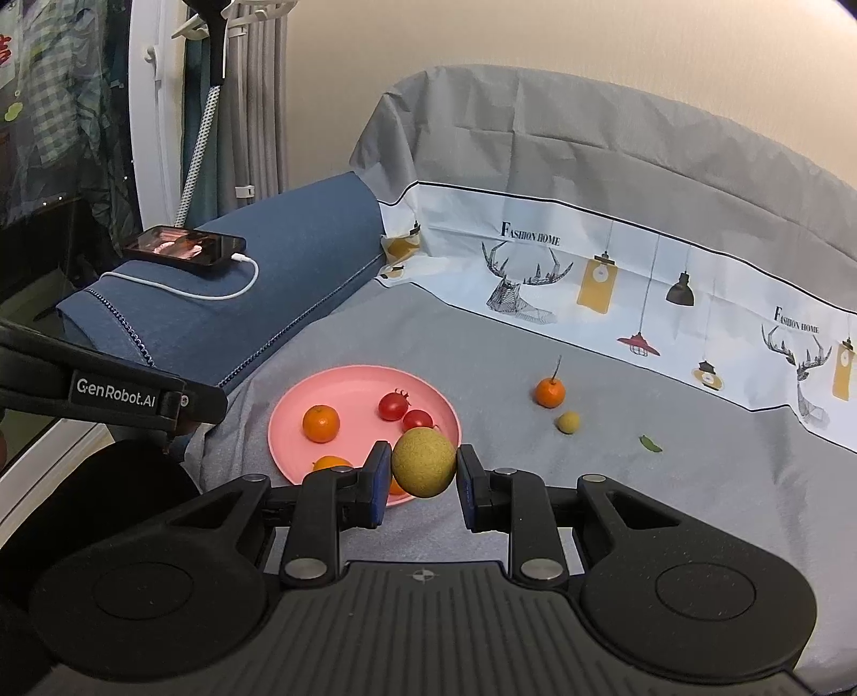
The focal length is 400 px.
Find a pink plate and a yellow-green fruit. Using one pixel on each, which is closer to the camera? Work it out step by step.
Pink plate: at (354, 394), depth ≈ 47.4 cm
Yellow-green fruit: at (423, 462), depth ≈ 13.4 cm
Depths: 13.4 < 47.4
Closer: yellow-green fruit
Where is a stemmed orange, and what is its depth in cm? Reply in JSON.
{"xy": [549, 392], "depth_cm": 49.1}
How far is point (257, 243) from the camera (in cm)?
47.6
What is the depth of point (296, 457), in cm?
38.8
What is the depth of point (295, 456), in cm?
38.8
